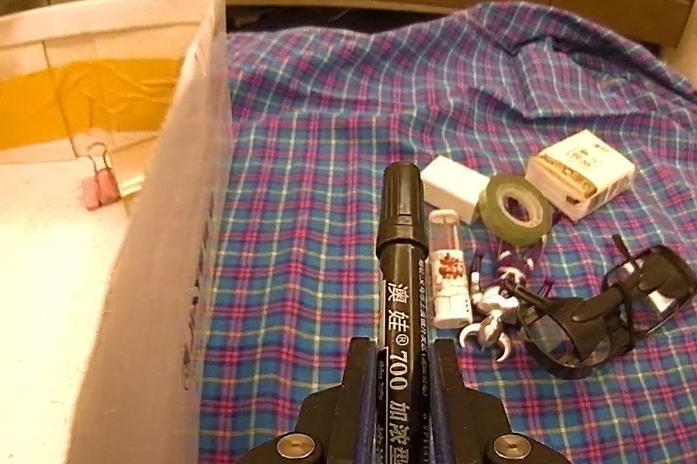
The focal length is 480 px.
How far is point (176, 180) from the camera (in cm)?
15.5
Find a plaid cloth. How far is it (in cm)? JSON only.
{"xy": [527, 78], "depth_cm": 42.5}
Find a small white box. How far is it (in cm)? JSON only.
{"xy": [580, 173], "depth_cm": 31.4}
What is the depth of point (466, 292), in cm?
25.2
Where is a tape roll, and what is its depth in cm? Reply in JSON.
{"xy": [505, 194], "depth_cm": 29.1}
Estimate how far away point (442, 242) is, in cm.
28.0
